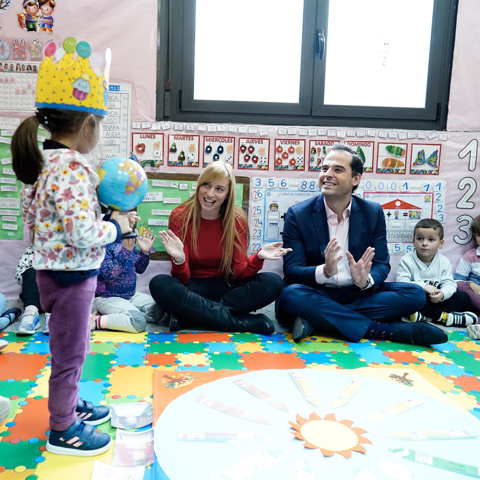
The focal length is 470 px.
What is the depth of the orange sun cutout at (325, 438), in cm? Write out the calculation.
Edge pixels: (289, 421), (365, 451)
Real span: about 23.5 cm
Apparent span = sqrt((365 - 289)^2 + (451 - 421)^2) = 82 px
Distance = focal length * real span / apparent span = 470 * 23.5 / 82 = 134.7 cm
